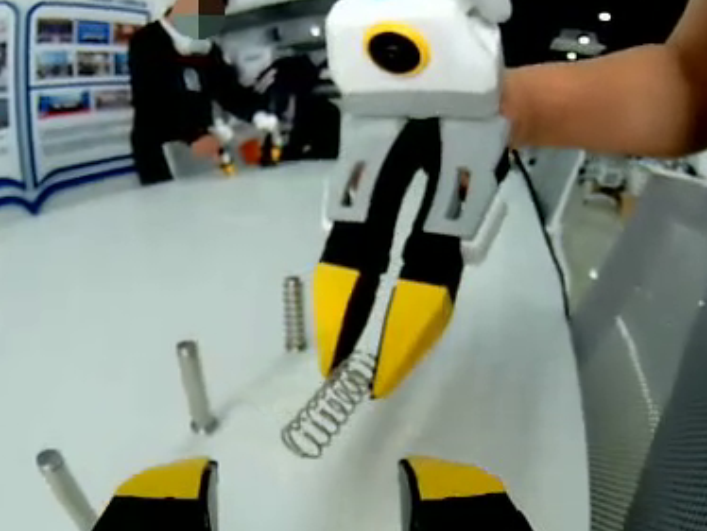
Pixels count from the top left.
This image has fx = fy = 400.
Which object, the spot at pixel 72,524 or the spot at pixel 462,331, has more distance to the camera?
the spot at pixel 462,331
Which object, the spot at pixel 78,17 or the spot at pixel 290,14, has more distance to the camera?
the spot at pixel 290,14
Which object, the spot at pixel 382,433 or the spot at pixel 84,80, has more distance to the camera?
the spot at pixel 84,80
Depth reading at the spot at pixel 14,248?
55.4 centimetres
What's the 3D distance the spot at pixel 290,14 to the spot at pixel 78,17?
141.8 centimetres
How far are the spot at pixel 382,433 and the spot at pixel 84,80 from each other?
257.1 centimetres
